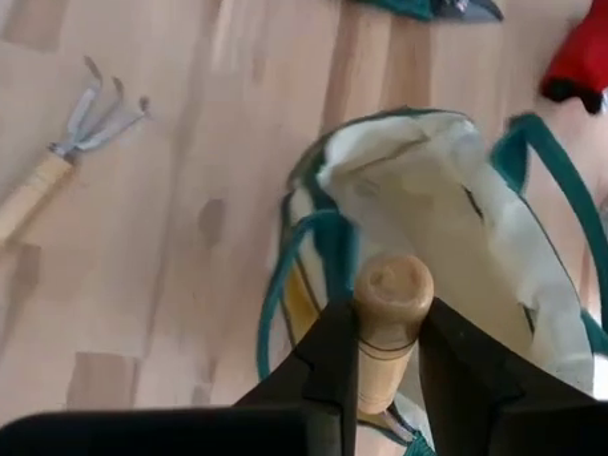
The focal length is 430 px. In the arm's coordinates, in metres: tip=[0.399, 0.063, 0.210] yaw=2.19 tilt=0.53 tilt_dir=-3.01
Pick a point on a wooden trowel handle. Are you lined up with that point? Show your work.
Wooden trowel handle: pixel (386, 319)
Where the gripper would land: (286, 295)
Error right in the picture: about -0.008 m (measured parallel to the ground, though from here the point appears right of the landing spot)
Error up in the picture: about -0.001 m
Picture right, in the arm's axes = (cos(yaw), sin(yaw)) = (cos(2.19), sin(2.19)) = (-0.580, 0.814)
Picture up, in the arm's axes = (-sin(yaw), cos(yaw)) = (-0.814, -0.580)
Move = error right * picture right + error up * picture up = -0.008 * (-0.580, 0.814) + (-0.001) * (-0.814, -0.580) = (0.005, -0.006) m
Target = tip + move = (0.399, 0.063) + (0.005, -0.006) = (0.404, 0.057) m
Length of the move = sqrt(0.005^2 + (-0.006)^2) = 0.008 m
Lined up (within 0.02 m)? 0.008 < 0.02, so yes
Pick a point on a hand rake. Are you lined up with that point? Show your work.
Hand rake: pixel (40, 182)
Where the gripper would land: (286, 295)
Error right in the picture: about -0.157 m
Error up in the picture: about 0.070 m
Picture right, in the arm's axes = (cos(yaw), sin(yaw)) = (cos(2.19), sin(2.19)) = (-0.580, 0.814)
Picture up, in the arm's axes = (-sin(yaw), cos(yaw)) = (-0.814, -0.580)
Move = error right * picture right + error up * picture up = -0.157 * (-0.580, 0.814) + 0.070 * (-0.814, -0.580) = (0.034, -0.168) m
Target = tip + move = (0.399, 0.063) + (0.034, -0.168) = (0.433, -0.105) m
Length of the move = sqrt(0.034^2 + (-0.168)^2) = 0.171 m
Lined up (within 0.02 m)? 0.171 >= 0.02, so no
